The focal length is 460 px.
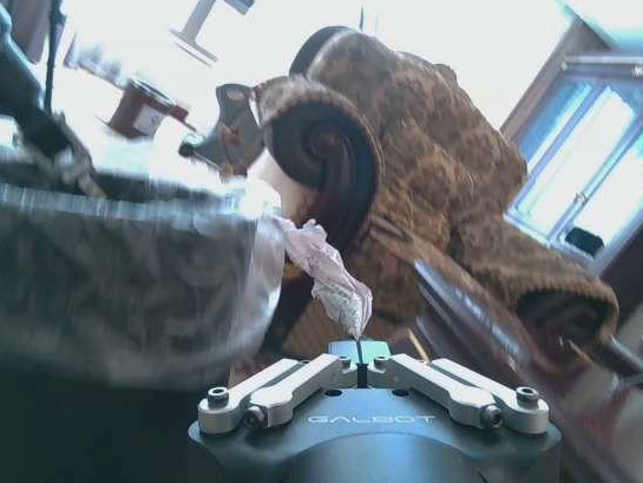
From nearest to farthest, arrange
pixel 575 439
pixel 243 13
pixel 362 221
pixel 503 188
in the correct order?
pixel 575 439 → pixel 362 221 → pixel 503 188 → pixel 243 13

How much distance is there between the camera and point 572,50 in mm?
3667

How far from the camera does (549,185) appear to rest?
3.179 meters

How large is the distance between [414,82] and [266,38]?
1990 millimetres

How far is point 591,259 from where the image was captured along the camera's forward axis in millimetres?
2555

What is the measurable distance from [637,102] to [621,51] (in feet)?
3.590

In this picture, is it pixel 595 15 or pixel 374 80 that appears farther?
pixel 595 15

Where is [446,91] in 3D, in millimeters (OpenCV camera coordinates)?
(472, -566, 1729)

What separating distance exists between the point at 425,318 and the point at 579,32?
3.933 meters

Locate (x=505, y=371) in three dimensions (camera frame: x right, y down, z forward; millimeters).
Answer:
(205, 145, 507)

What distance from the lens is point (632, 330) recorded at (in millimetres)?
2582

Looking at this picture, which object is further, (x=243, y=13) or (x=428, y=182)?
(x=243, y=13)

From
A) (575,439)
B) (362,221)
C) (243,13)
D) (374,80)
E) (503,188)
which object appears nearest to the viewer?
(575,439)

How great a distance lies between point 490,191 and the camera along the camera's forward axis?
183.8 cm

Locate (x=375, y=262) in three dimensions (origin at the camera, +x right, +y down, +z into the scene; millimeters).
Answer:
(134, 52, 1142)

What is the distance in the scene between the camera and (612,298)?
133.8cm

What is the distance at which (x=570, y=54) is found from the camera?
3670mm

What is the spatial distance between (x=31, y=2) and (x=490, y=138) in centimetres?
206.5

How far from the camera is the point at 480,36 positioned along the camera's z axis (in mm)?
3586

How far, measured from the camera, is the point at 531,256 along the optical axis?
1.501 meters

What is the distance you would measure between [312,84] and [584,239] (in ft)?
7.658

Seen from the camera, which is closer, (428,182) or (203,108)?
(428,182)

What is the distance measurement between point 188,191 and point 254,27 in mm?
3219
